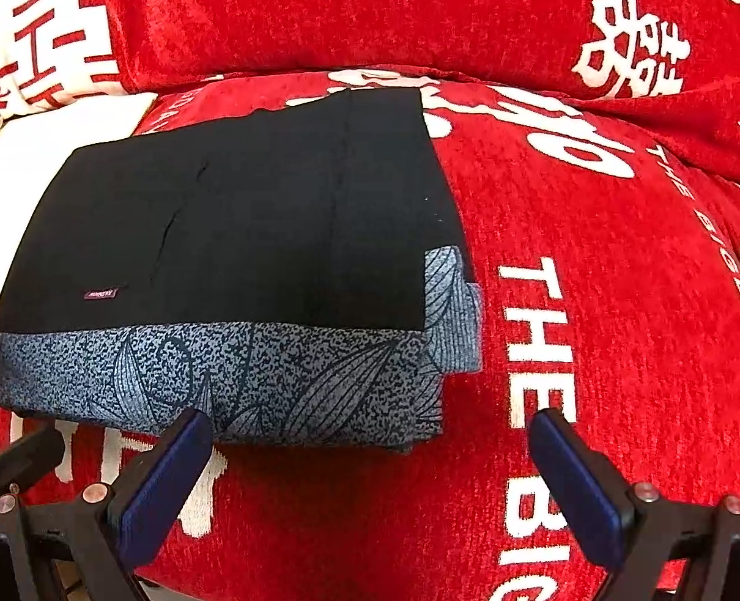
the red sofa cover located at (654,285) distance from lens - 227 millimetres.
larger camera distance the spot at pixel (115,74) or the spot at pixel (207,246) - The spot at pixel (115,74).
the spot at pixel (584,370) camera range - 194 millimetres.
